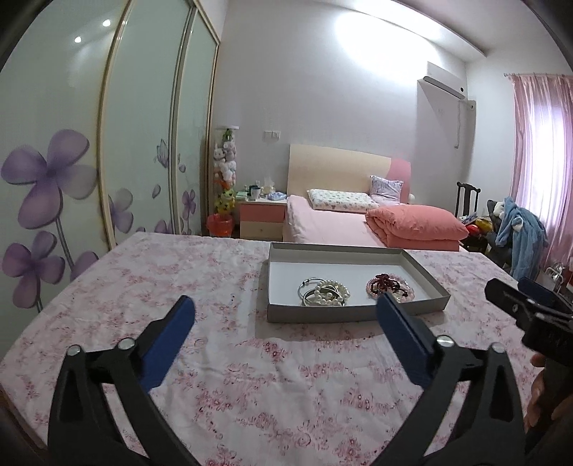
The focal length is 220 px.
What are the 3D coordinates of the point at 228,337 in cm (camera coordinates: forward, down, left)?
(26.0, 13.7, 7.5)

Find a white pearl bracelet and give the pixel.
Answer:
(323,292)

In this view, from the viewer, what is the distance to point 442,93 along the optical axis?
6.562 ft

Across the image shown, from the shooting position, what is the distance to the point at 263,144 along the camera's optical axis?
2219 mm

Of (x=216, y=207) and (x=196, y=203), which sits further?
(x=216, y=207)

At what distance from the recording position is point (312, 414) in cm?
16.5

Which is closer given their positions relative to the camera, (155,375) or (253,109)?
(155,375)

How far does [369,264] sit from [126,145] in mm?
1185

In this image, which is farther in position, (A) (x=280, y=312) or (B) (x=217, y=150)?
(B) (x=217, y=150)

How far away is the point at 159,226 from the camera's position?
1349mm

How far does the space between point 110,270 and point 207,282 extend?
0.226m

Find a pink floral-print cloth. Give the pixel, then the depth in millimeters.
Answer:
(222, 358), 225 millimeters

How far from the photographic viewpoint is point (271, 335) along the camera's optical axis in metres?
0.273

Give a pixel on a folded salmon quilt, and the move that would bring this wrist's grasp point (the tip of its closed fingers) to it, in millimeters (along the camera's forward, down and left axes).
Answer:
(415, 227), offset (1119, -68, -834)

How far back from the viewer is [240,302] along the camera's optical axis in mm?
331

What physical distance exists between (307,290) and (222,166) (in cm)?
196.9

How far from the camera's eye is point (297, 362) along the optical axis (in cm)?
23.3

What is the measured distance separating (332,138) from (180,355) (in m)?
2.424

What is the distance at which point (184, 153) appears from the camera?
1.599 meters

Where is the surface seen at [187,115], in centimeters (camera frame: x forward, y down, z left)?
(151.2, -97.0, 80.9)

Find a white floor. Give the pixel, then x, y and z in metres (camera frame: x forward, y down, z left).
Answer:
(358, 285), at (0.399, 0.100, -0.139)
